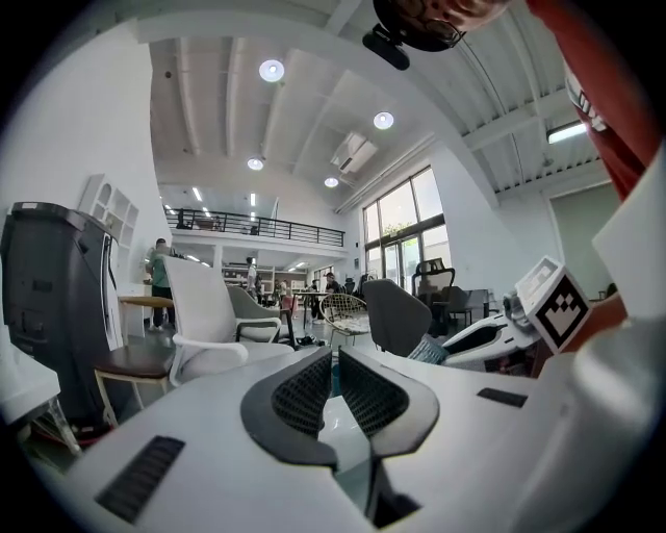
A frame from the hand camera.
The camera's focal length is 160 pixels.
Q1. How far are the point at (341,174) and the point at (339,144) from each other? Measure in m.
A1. 1.09

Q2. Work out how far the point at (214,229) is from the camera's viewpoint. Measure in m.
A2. 4.14

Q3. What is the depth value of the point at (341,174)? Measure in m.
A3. 4.86

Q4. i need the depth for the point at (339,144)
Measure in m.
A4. 3.86

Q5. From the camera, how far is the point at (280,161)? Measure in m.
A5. 4.47

